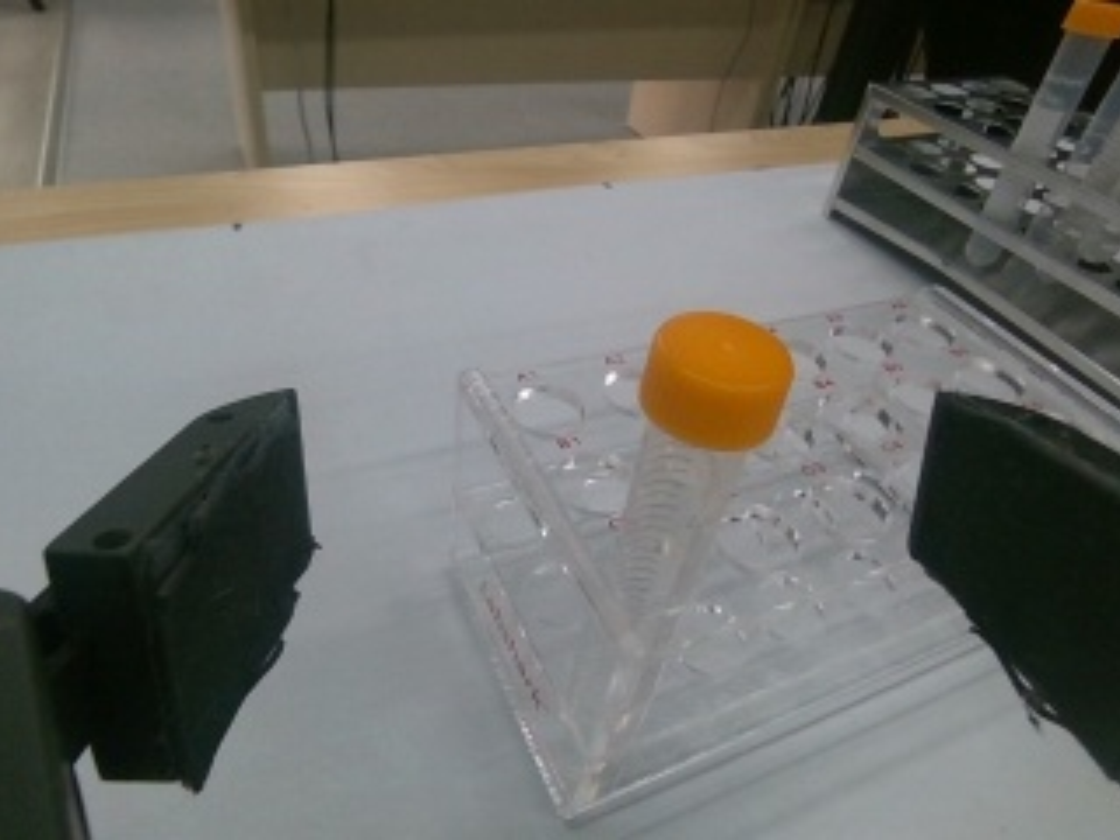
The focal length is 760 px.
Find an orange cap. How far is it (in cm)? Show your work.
Pixel: (719, 369)
Edge pixels: (650, 359), (783, 403)
Size in the image = sqrt((783 - 650)^2 + (403 - 359)^2) = 140 px
Actual size: about 2.0 cm
Depth = focal length * actual size / size in the image = 760 * 2.0 / 140 = 10.9 cm
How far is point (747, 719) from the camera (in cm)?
19.5
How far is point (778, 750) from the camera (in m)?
0.193
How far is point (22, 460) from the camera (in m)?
0.236
